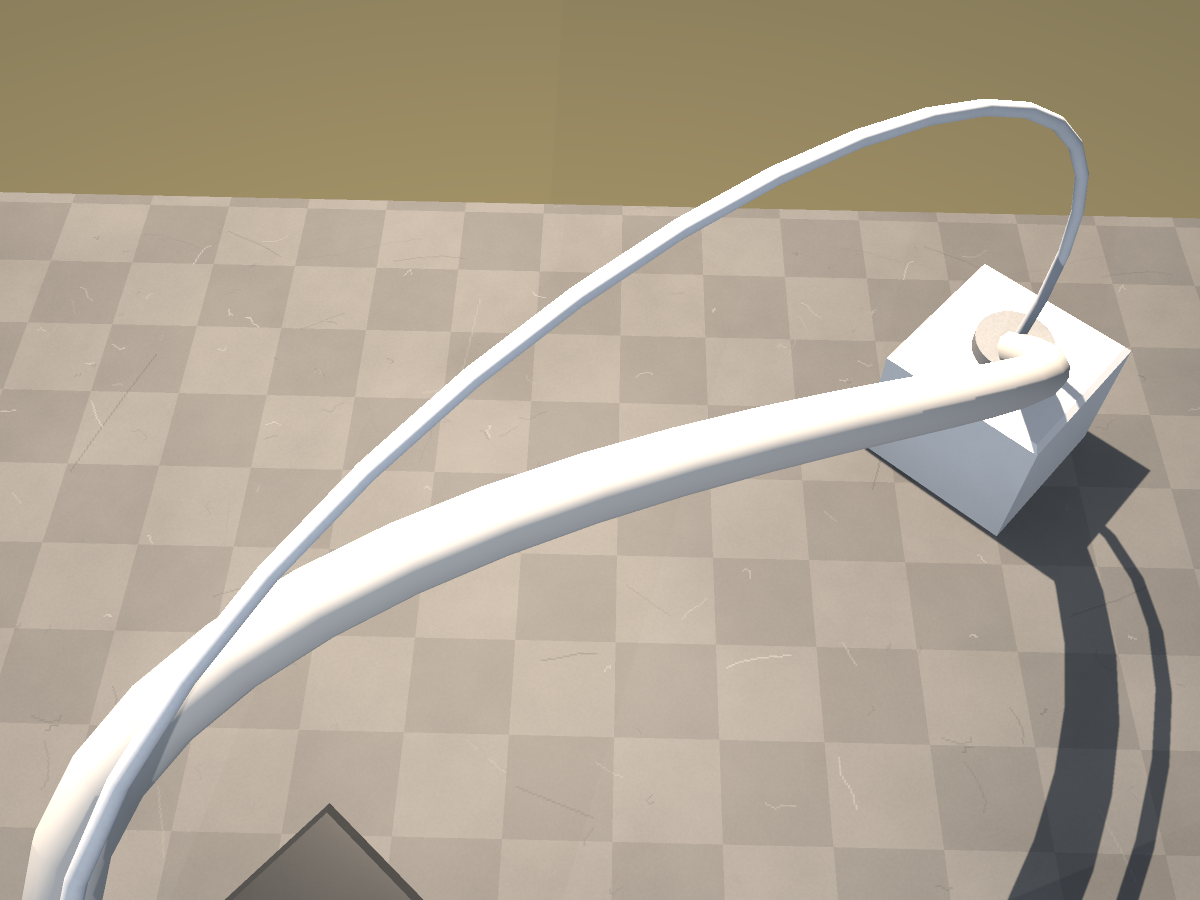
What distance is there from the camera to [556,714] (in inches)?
15.72

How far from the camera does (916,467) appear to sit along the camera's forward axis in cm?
44.4

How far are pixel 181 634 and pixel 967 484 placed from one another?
0.27 meters

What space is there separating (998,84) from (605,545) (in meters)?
1.71

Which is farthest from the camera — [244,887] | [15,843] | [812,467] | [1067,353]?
[812,467]

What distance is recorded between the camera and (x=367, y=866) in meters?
0.27

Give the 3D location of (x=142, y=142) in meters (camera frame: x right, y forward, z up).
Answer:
(-0.659, 1.829, 0.443)

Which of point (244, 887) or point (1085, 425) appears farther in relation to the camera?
point (1085, 425)

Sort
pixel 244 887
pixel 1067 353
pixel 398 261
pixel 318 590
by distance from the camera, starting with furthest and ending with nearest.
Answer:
pixel 398 261
pixel 1067 353
pixel 244 887
pixel 318 590

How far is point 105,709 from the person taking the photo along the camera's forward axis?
39.9 centimetres

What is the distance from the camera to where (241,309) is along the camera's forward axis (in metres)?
0.50

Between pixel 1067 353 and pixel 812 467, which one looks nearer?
pixel 1067 353

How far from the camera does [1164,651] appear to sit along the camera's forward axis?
1.358ft

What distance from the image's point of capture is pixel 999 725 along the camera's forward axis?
39.9 cm

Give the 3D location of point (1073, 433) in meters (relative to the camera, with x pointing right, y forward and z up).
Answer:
(0.161, 0.433, 0.006)

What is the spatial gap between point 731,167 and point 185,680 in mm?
1704

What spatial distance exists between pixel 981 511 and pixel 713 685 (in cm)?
11.2

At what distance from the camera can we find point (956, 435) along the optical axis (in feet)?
1.37

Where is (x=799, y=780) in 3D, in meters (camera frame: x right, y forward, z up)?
(0.061, 0.388, -0.101)

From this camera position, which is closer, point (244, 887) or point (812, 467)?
point (244, 887)

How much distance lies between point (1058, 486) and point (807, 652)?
0.12 metres

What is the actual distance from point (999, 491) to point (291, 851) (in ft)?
0.85

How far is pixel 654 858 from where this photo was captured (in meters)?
0.37
